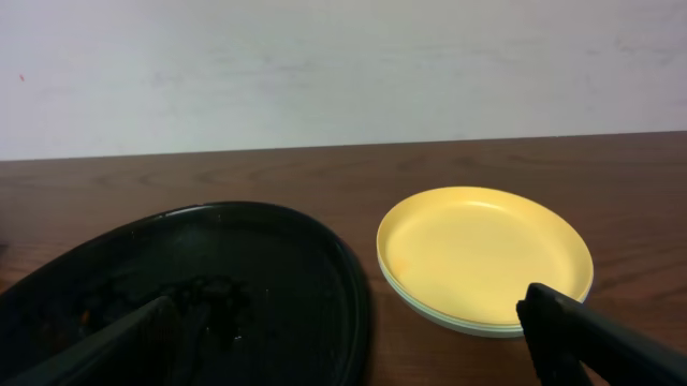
1. Find the pale round plates. Give the pixel, then the depth in centimeters.
484,252, 34.3 centimeters
2. Can you tell how far the spot at 289,69 is from the camera?
About 55.7 centimeters
3. Depth order question: does the spot at 111,46 come after the spot at 99,310 going away from the camera? Reply YES or NO.
YES
